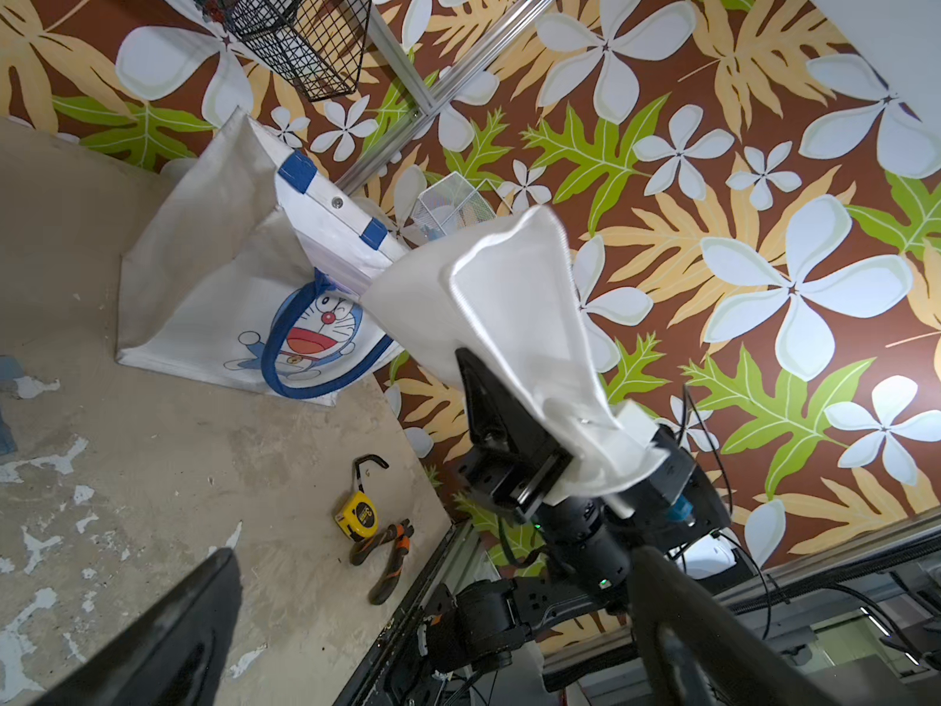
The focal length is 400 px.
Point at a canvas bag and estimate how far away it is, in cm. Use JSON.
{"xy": [256, 258], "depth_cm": 38.0}
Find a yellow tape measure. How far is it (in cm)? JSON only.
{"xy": [357, 518], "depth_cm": 53.7}
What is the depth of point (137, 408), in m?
0.398
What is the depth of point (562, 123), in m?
0.746
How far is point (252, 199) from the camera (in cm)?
38.6
